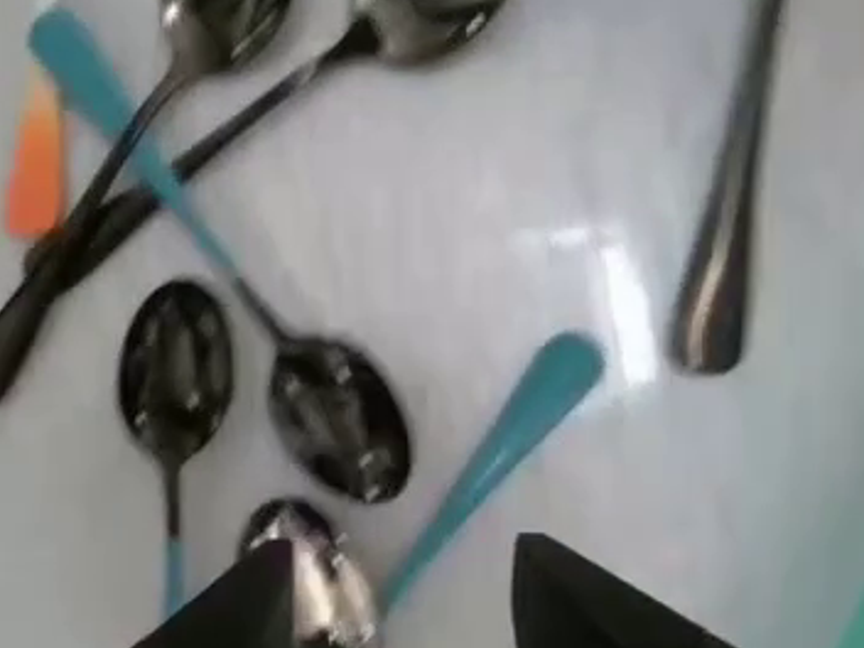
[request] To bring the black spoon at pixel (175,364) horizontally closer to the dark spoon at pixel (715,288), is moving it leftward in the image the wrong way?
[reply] yes
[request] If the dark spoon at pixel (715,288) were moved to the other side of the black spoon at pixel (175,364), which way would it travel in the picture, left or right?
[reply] left
